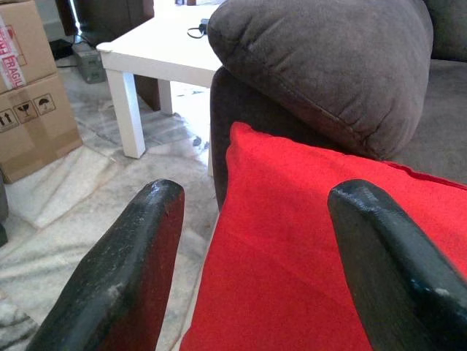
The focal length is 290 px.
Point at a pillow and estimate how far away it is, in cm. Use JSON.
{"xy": [344, 63], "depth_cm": 27.9}
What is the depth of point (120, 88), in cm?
77.0
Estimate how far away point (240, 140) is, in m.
0.334
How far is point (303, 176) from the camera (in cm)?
26.2
